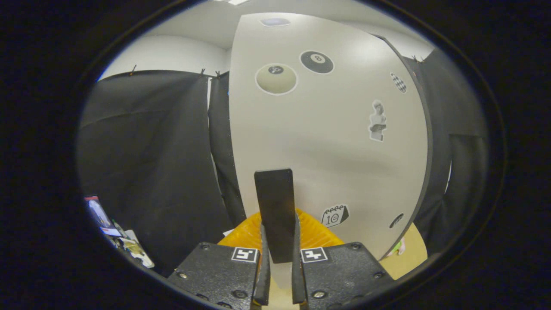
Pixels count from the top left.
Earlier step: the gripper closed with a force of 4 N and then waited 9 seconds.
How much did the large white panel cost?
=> The photo can't tell us what the panel cost.
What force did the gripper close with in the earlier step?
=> 4 N
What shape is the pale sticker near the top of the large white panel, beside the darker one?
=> Round
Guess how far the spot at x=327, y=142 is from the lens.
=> 16.4 cm
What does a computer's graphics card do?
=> It processes and draws the images shown on the screen.
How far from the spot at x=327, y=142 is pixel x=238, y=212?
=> 107.0 cm
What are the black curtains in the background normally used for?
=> They are normally used to block light or screen off an area.
